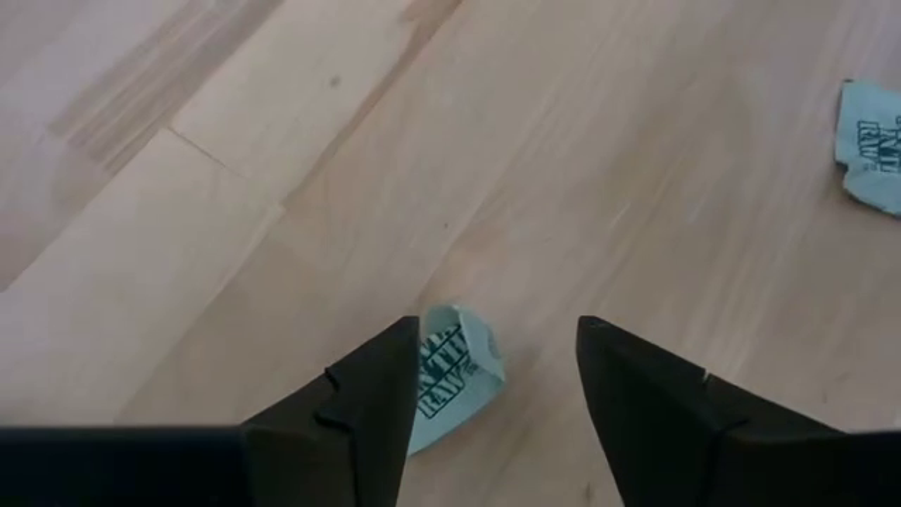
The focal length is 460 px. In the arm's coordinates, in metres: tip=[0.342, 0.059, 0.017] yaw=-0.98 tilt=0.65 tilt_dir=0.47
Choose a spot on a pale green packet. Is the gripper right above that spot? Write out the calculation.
Pale green packet: pixel (454, 369)
Where the gripper would land: (484, 343)
Error right in the image ~ -0.009 m
Error up in the image ~ -0.007 m
Image right, in the arm's axes = (cos(yaw), sin(yaw)) = (cos(-0.98), sin(-0.98)) = (0.557, -0.830)
Image up, in the arm's axes = (-sin(yaw), cos(yaw)) = (0.830, 0.557)
Move = error right * image right + error up * image up = -0.009 * (0.557, -0.830) + (-0.007) * (0.830, 0.557) = (-0.011, 0.004) m
Goal = tip + move = (0.342, 0.059) + (-0.011, 0.004) = (0.331, 0.063) m
Distance to move = sqrt((-0.011)**2 + 0.004**2) = 0.012 m
Lined up (within 0.02 m)? 0.012 < 0.02, so yes
